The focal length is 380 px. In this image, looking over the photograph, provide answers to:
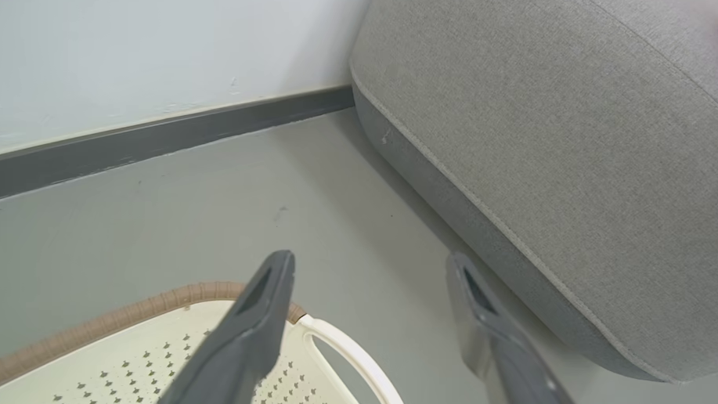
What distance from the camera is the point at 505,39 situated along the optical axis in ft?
1.21

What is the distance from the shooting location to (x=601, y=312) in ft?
1.21

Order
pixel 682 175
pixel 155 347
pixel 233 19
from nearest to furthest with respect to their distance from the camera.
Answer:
pixel 155 347, pixel 682 175, pixel 233 19

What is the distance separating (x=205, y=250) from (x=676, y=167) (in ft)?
1.48

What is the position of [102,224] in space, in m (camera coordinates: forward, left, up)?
(0.390, 0.264, -0.023)

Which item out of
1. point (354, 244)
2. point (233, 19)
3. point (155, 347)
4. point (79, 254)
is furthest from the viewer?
point (354, 244)

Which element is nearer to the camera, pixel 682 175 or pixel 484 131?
pixel 682 175

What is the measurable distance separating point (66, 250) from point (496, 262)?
18.30 inches

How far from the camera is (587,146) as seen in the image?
34.4 cm

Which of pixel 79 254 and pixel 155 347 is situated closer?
pixel 155 347

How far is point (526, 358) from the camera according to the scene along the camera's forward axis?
0.239 feet

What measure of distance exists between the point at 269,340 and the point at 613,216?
36.5 centimetres

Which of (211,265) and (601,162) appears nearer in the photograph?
(601,162)

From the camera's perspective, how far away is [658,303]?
1.094 ft

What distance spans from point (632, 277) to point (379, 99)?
0.34 meters

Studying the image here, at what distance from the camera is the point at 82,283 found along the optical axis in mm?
345

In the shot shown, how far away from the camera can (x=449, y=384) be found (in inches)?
16.10

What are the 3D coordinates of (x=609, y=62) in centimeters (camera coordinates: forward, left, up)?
(32.8, -21.4, 11.9)

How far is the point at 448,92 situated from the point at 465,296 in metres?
0.36

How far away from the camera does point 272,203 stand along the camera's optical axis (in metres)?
0.49

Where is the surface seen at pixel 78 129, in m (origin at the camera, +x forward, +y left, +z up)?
(0.389, 0.281, 0.073)

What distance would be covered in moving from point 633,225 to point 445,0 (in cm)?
28.2

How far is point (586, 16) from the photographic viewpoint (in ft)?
1.11
